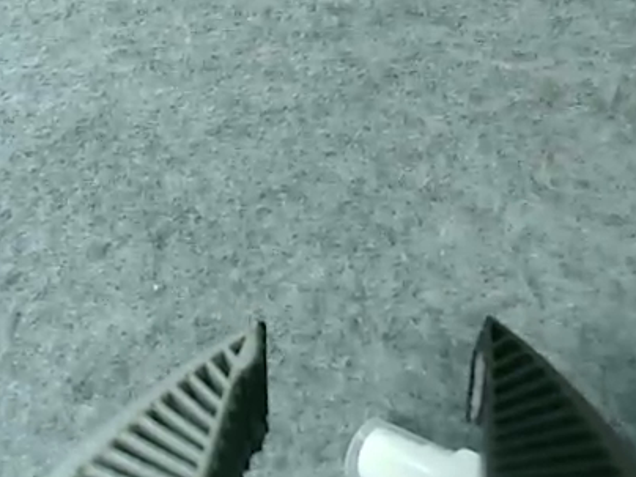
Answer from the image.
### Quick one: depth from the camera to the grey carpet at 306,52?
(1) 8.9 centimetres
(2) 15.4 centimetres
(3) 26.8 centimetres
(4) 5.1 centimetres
(3) 26.8 centimetres

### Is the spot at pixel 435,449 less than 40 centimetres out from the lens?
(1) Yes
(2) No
(1) Yes

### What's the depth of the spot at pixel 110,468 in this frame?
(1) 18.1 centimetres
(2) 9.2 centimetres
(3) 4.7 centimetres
(2) 9.2 centimetres

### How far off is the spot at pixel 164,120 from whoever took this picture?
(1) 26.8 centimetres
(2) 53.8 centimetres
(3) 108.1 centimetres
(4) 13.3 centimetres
(1) 26.8 centimetres

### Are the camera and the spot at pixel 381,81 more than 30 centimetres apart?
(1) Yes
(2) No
(2) No

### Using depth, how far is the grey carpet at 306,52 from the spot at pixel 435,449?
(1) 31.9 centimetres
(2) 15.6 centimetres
(2) 15.6 centimetres

